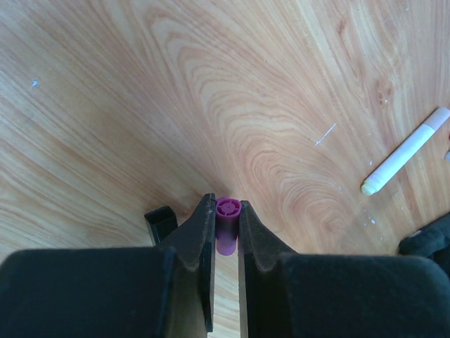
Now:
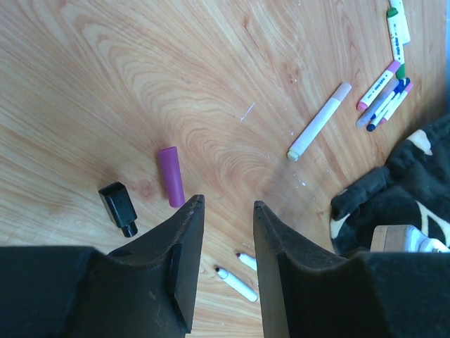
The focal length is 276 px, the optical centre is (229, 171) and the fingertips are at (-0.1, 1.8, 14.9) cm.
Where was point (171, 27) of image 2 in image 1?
[254, 28]
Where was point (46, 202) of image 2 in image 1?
[85, 223]
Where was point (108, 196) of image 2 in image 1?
[154, 224]
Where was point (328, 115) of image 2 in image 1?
[417, 146]
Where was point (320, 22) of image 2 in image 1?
[428, 33]
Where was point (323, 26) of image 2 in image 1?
[430, 37]
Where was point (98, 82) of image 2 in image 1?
[161, 88]
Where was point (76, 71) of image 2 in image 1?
[138, 74]
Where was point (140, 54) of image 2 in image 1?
[214, 58]
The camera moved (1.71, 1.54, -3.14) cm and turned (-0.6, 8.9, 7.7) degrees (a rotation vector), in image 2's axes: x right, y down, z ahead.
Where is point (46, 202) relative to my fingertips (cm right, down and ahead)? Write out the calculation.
Match in image 1: (85, 223)
Lens distortion: small
Corrected for the turn = (85, 223) rotated by (0.6, -8.9, -7.7) degrees = (35, 249)
Disparity in y = 249 - 202 = 47 px
Pixels from centre = 249 - 171 = 78 px
Depth = (focal length * move down - pixels from centre * move ahead) / disparity = (276 * 1.54 - 78 * (-3.14)) / 47 = (425.04 - (-244.92)) / 47 = 669.96 / 47 = 14.3 cm
Right of the camera = (x - centre x) * depth / focal length = (46 - 229) * 14.3 / 276 = -9.5 cm
Down from the camera = (y - centre y) * depth / focal length = (202 - 171) * 14.3 / 276 = 1.6 cm
Offset = (right, down, depth) - fingertips = (-9.5, 1.6, 14.3) - (-0.1, 1.8, 14.9) = (-9.4, -0.2, -0.6) cm
Would the fingertips close on that exact spot? no
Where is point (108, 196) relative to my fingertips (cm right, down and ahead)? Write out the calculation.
Match in image 1: (154, 224)
Lens distortion: small
Corrected for the turn = (154, 224) rotated by (0.6, -8.9, -7.7) degrees = (114, 237)
Disparity in y = 237 - 196 = 41 px
Pixels from centre = 237 - 171 = 66 px
Depth = (focal length * move down - pixels from centre * move ahead) / disparity = (276 * 1.54 - 66 * (-3.14)) / 41 = (425.04 - (-207.24)) / 41 = 632.28 / 41 = 15.4 cm
Right of the camera = (x - centre x) * depth / focal length = (108 - 229) * 15.4 / 276 = -6.8 cm
Down from the camera = (y - centre y) * depth / focal length = (196 - 171) * 15.4 / 276 = 1.4 cm
Offset = (right, down, depth) - fingertips = (-6.8, 1.4, 15.4) - (-0.1, 1.8, 14.9) = (-6.7, -0.4, 0.5) cm
Would the fingertips close on that exact spot? no
